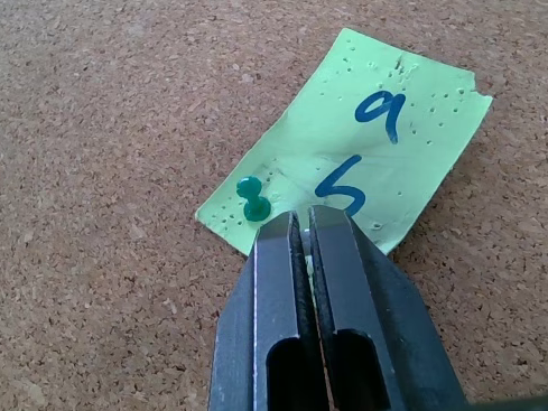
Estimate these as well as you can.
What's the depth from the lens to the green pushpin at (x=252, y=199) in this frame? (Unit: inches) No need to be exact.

About 5 inches.

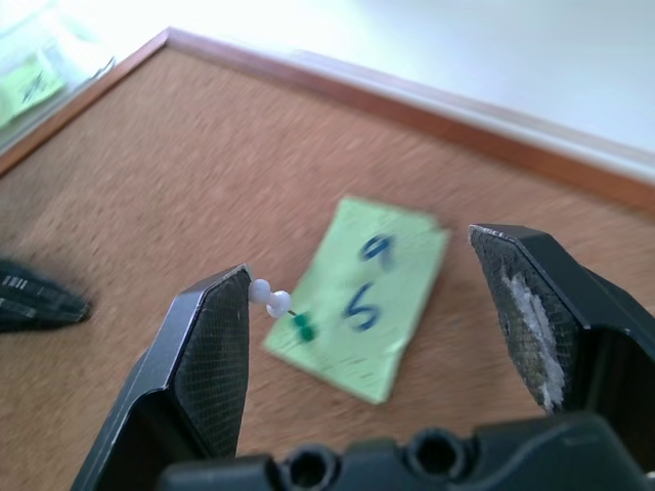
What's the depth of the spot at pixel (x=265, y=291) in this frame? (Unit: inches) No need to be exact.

About 5 inches.

